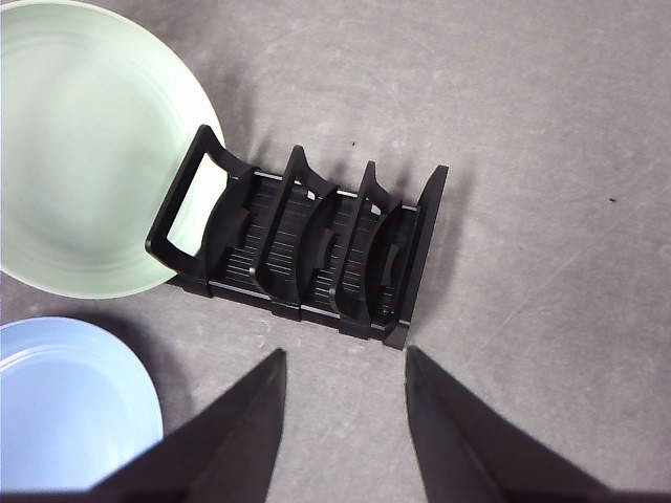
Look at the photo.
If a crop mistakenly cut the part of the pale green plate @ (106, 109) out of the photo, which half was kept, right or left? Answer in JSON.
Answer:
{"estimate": "right"}
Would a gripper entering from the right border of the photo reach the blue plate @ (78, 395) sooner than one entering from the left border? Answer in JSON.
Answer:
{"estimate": "no"}
